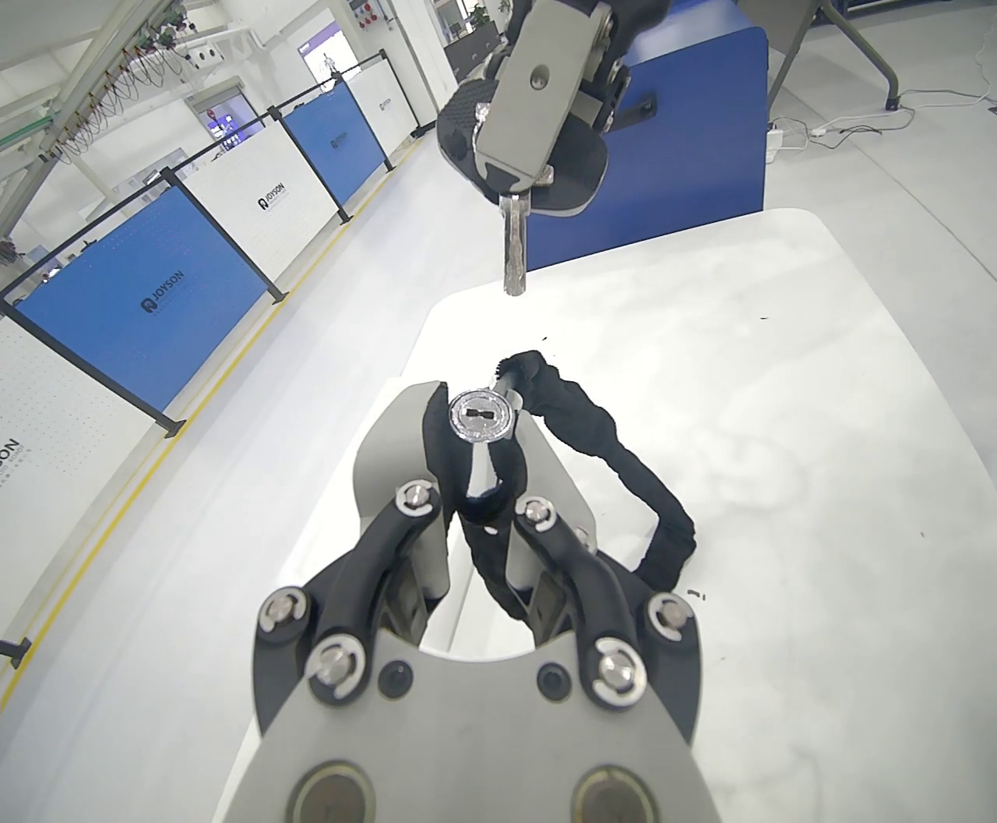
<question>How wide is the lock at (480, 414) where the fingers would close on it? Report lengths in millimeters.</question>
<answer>Probably around 18 millimeters.</answer>
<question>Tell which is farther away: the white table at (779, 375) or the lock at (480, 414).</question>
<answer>That's the white table.</answer>
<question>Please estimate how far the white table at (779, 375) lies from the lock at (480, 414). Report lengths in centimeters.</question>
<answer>I'd say 37.7 centimeters.</answer>
